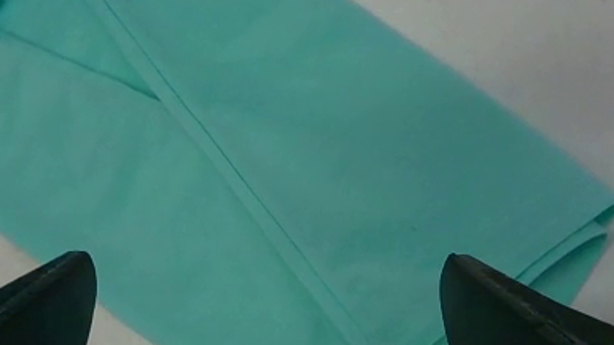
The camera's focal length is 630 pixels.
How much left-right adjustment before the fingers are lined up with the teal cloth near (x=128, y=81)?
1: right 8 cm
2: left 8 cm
2: left 8 cm
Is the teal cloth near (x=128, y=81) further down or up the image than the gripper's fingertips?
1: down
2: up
2: up
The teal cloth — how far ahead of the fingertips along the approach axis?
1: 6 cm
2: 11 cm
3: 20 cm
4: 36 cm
3: 20 cm
